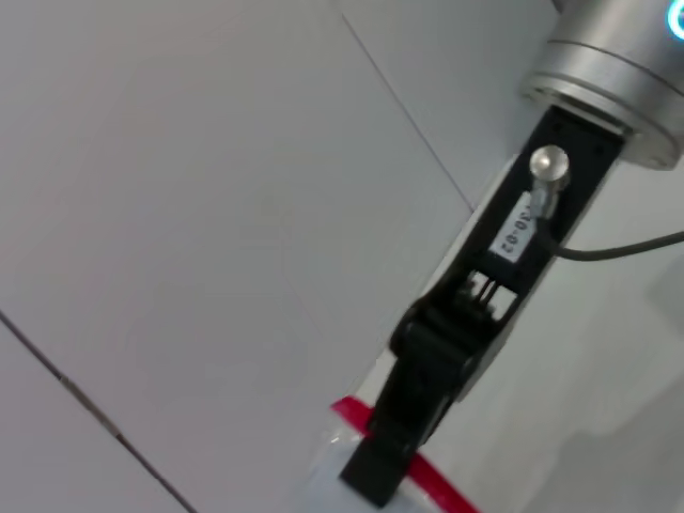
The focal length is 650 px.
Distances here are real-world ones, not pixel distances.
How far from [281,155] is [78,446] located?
0.23 metres

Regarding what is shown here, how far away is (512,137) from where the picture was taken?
632 mm

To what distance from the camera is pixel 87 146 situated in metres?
0.38

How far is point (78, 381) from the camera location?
14.15 inches

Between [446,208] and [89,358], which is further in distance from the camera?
[446,208]

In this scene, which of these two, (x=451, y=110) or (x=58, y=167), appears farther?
(x=451, y=110)

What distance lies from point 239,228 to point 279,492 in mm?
176

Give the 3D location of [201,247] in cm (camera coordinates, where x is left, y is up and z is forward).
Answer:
(8.5, 0.8, 41.7)

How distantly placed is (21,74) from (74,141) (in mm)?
44

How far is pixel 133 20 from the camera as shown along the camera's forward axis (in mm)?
410

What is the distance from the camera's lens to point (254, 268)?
43.9cm

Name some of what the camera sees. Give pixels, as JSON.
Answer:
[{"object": "red strip", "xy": [444, 490]}]

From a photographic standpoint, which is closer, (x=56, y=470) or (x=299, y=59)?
(x=56, y=470)

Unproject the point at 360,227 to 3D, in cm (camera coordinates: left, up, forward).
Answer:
(-2.0, 2.5, 50.1)

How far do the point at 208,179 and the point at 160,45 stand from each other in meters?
0.09

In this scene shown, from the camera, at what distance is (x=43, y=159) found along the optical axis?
1.195 ft

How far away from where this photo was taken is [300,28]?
491 millimetres

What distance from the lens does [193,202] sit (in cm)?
41.8
